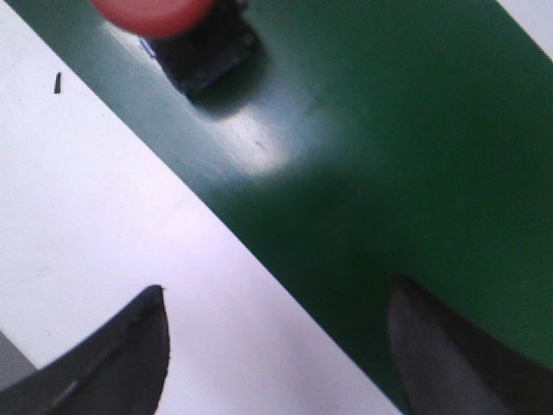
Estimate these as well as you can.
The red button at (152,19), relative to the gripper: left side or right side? From what I can see, left.
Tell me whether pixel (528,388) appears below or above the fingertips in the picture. In the picture, pixel (528,388) is below the fingertips.
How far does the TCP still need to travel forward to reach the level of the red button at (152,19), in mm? Around 40 mm to go.
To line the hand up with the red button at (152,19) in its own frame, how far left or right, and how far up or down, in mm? Move 38 mm to the left and 76 mm up.
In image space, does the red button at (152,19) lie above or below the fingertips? The red button at (152,19) appears above the fingertips in the photo.
